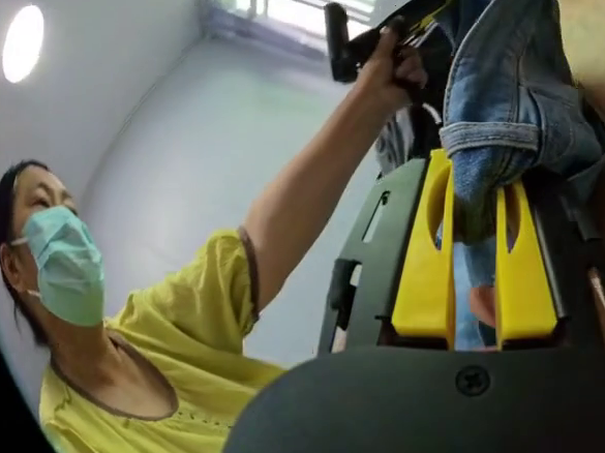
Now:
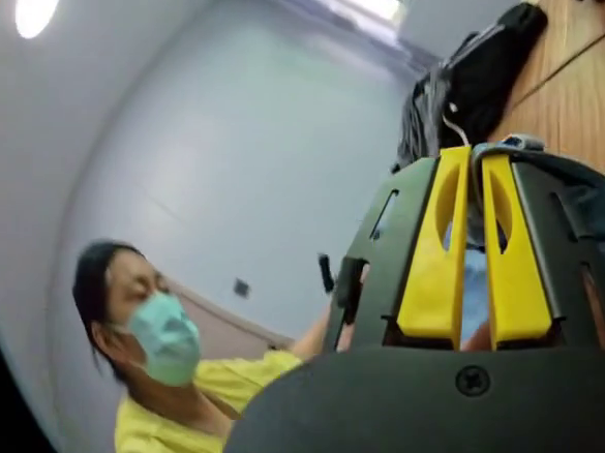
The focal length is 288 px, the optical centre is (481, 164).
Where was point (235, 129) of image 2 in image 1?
[219, 166]
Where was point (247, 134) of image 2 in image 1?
[231, 170]
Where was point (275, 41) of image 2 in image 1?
[250, 79]
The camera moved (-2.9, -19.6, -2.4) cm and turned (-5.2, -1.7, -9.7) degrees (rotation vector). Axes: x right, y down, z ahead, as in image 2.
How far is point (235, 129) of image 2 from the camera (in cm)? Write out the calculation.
Same point in image 1: (219, 166)
Lens distortion: too large to triangulate
Depth by eye ~ 165.0 cm
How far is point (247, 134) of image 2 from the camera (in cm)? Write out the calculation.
Same point in image 1: (231, 170)
Lens distortion: too large to triangulate
Depth by eye ~ 170.2 cm
